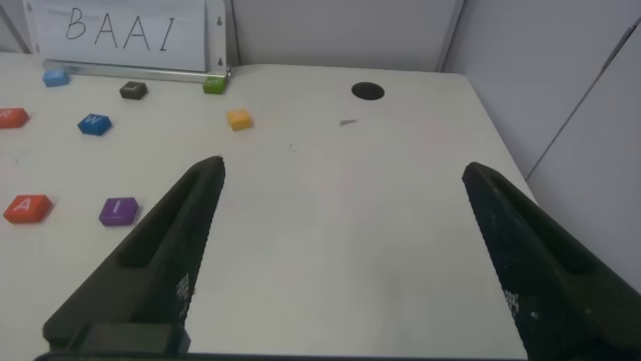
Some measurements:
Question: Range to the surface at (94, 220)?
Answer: 36.6 centimeters

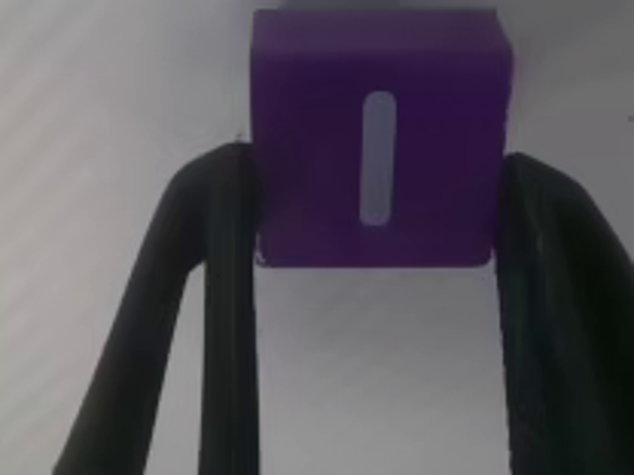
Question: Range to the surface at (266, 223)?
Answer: 12.5 centimeters

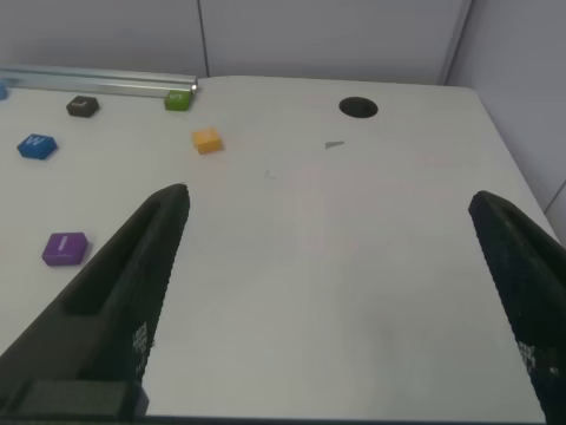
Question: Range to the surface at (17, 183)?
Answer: 45.2 centimeters

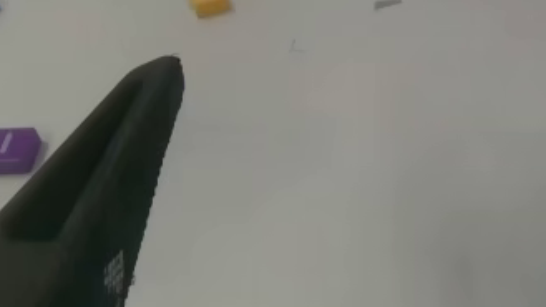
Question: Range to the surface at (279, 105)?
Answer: 42.0 centimeters

